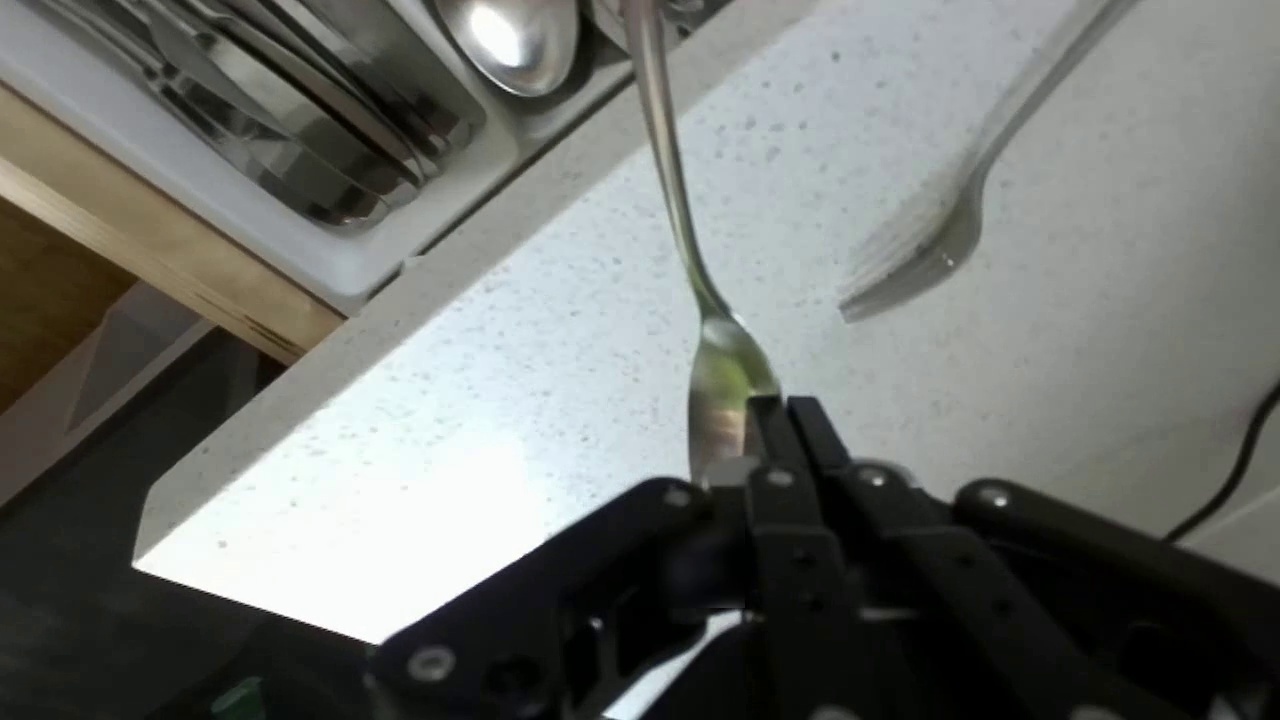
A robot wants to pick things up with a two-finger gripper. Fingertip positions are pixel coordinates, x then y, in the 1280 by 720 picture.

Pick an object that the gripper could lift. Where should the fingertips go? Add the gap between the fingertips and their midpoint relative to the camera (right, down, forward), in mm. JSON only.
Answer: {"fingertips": [[884, 247], [906, 306]], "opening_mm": 37, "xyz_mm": [102, -35, 299]}

